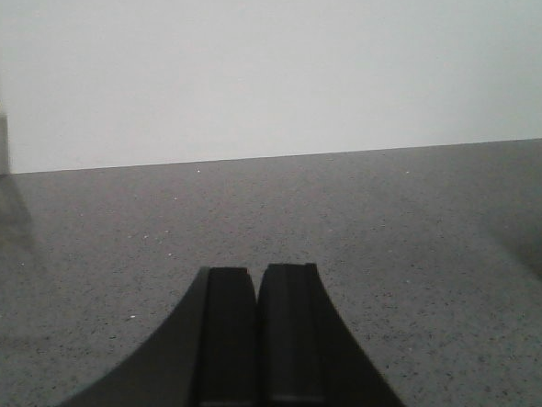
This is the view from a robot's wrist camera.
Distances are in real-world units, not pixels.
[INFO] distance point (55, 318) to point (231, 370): 31.1cm
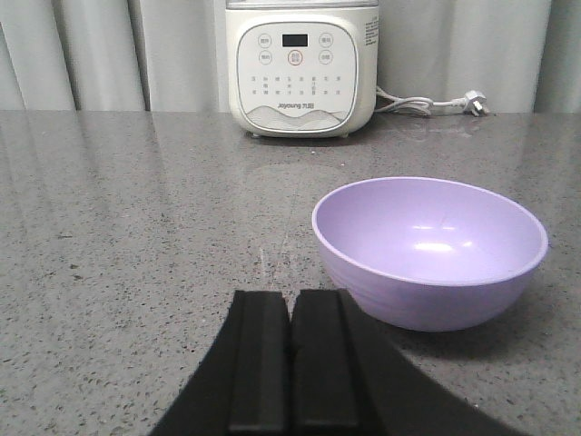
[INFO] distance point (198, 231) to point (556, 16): 63.1cm
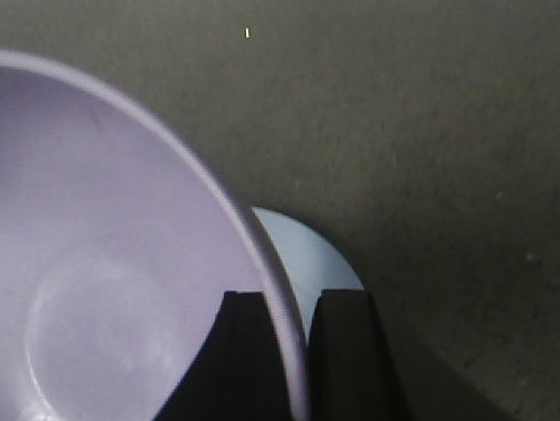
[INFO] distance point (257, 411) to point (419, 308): 28.1cm
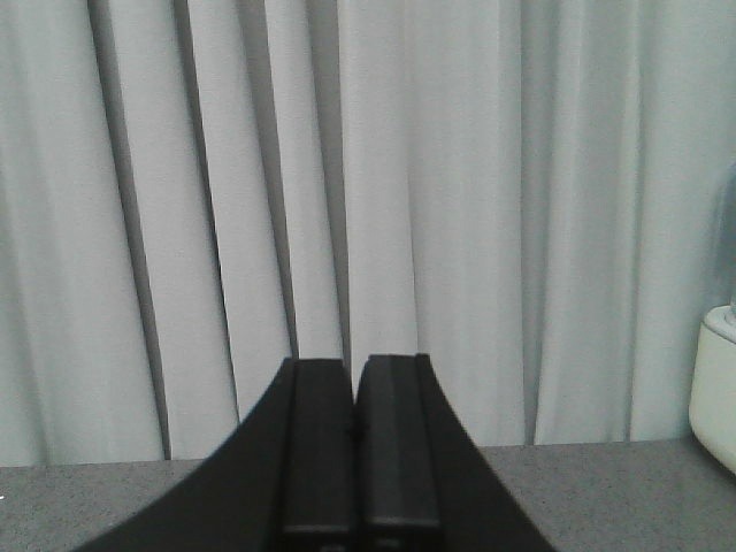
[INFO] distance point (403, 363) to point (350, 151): 57.0cm
